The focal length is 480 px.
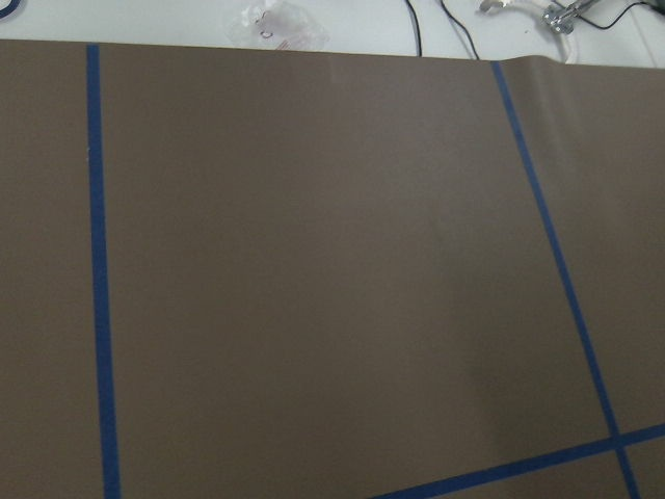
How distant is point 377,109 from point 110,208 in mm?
213

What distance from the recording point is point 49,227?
1.102 ft

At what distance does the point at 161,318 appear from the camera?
0.331m

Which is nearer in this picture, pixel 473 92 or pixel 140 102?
pixel 140 102

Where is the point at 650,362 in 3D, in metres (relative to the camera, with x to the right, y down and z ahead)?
(0.240, 0.083, 0.362)

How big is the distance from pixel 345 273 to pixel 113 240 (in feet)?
0.542

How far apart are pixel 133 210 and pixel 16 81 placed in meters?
0.133

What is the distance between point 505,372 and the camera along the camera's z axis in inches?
13.71

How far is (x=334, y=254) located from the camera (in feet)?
1.157

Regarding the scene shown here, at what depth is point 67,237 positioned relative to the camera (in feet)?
1.101

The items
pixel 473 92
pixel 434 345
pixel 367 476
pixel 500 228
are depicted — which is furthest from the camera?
pixel 473 92

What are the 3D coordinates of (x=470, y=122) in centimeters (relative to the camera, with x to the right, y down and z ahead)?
(11.1, -10.4, 38.8)

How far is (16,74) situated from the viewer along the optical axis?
1.164 ft

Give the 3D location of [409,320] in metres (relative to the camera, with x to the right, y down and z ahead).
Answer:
(0.056, 0.050, 0.348)

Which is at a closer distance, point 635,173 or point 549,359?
point 549,359

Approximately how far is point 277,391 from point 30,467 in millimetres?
163

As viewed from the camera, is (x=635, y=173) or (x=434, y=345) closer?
(x=434, y=345)

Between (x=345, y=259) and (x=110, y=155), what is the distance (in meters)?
0.187

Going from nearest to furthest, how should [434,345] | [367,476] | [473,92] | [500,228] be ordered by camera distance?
[367,476], [434,345], [500,228], [473,92]

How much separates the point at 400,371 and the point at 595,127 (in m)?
0.261

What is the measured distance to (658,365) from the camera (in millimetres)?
362

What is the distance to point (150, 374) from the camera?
32.3cm

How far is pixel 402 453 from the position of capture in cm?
33.0
